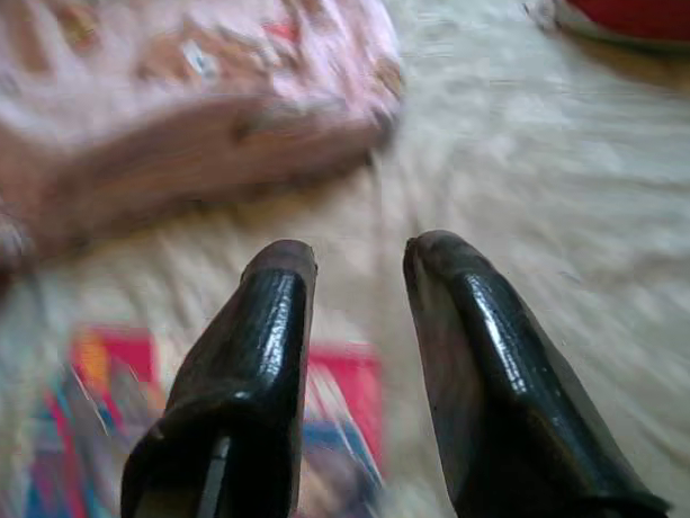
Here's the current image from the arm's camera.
Query: For this image, determine the depth of pixel (x=134, y=439).
Result: 22.4 cm
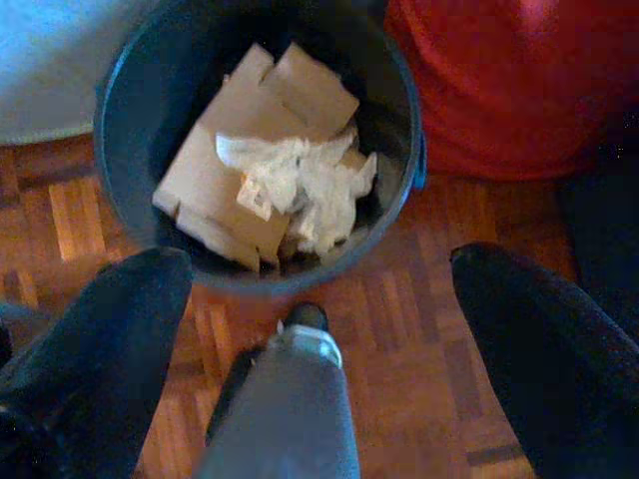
Query: For this image, determine the depth of pixel (x=159, y=55).
Result: 38.0 cm
